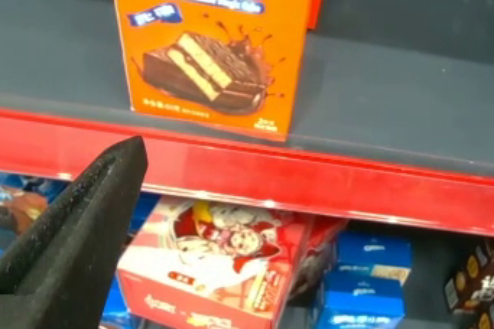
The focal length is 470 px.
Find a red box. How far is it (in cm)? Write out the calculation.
Pixel: (210, 259)
Edges: (136, 236), (289, 288)
Span in pixels = sqrt((289 - 136)^2 + (288 - 236)^2) = 162 px
Real span ≈ 15.6 cm
Depth = focal length * real span / span in pixels = 470 * 15.6 / 162 = 45.3 cm
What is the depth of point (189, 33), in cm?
25.0
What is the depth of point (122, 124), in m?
0.292
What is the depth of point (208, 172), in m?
0.305
